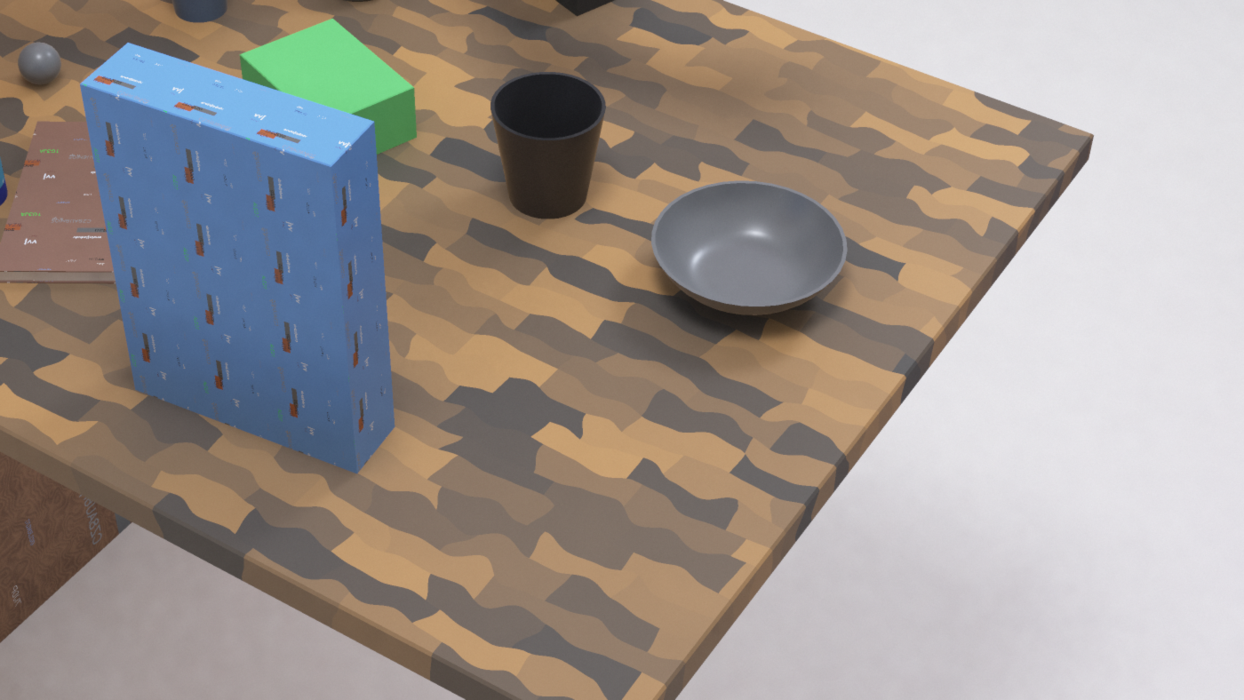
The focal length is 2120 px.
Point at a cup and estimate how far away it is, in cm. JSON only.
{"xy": [547, 163], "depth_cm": 164.3}
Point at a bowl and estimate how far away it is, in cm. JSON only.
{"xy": [748, 246], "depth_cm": 166.9}
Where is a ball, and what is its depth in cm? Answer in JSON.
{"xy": [39, 63], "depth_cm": 178.4}
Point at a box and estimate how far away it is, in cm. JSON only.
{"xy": [245, 252], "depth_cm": 138.5}
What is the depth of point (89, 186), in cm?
169.0
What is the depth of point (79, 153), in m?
1.721
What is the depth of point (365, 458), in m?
1.486
